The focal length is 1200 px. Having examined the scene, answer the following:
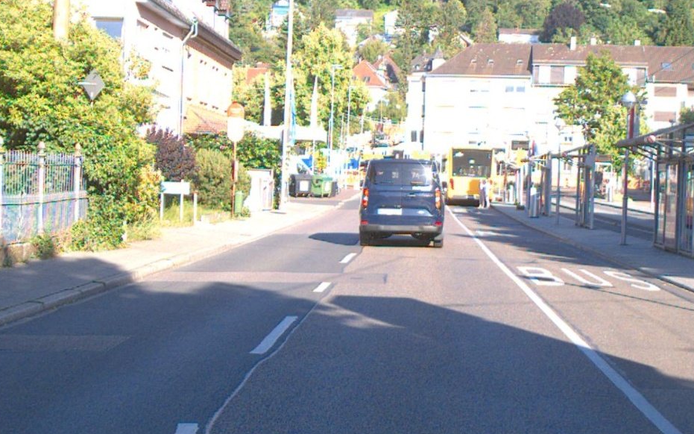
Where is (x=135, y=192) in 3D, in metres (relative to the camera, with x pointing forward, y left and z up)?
(24.93, 4.40, 0.50)

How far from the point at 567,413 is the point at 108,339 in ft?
16.8

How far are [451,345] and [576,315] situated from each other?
3.54m

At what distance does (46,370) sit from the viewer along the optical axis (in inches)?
388

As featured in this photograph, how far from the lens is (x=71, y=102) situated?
22.2 metres

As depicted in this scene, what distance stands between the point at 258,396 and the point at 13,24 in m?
15.1

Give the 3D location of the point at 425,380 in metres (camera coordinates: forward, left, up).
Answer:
(9.47, -0.61, -1.22)

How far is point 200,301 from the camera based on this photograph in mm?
15433

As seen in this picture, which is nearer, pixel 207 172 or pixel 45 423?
pixel 45 423

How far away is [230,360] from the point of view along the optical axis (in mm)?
10386

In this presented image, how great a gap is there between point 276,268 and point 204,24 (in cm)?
3783

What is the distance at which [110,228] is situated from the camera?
2267cm

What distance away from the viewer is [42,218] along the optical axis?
19.5 meters

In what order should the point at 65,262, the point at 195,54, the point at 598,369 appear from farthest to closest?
1. the point at 195,54
2. the point at 65,262
3. the point at 598,369

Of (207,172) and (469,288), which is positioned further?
(207,172)

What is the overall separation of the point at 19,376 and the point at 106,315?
4.26 metres

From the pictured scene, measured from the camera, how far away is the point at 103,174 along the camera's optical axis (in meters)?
22.0

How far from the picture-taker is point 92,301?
15521 millimetres

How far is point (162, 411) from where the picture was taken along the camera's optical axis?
27.0ft

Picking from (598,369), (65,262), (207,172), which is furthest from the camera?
(207,172)

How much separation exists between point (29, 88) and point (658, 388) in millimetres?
15190

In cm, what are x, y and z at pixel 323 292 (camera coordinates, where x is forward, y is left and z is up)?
(1676, 32, -100)

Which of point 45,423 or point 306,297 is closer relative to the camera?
point 45,423
